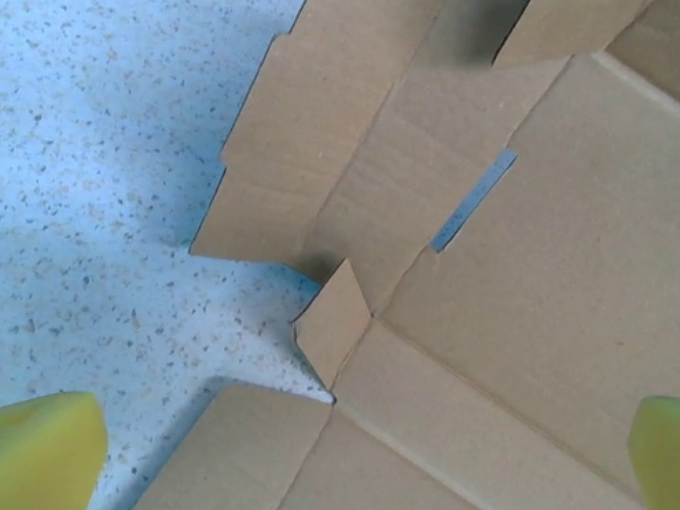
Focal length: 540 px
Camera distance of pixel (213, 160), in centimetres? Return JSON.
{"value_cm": 30.1}
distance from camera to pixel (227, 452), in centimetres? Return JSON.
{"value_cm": 22.8}
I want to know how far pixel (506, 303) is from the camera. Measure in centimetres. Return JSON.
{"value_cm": 25.3}
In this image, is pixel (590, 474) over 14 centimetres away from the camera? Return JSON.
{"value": true}
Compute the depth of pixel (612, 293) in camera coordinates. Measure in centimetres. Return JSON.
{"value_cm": 23.3}
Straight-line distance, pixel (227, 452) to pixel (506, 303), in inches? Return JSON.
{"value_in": 5.6}
